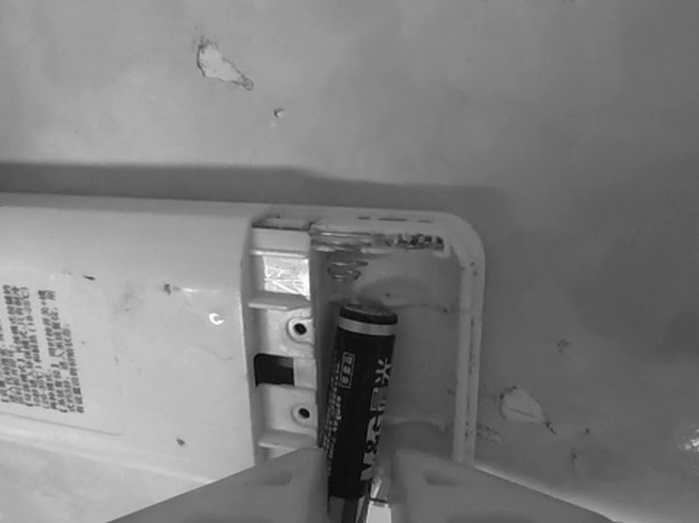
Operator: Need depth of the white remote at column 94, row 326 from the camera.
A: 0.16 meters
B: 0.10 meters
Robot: B
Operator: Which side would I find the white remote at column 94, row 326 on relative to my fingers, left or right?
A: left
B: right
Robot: A
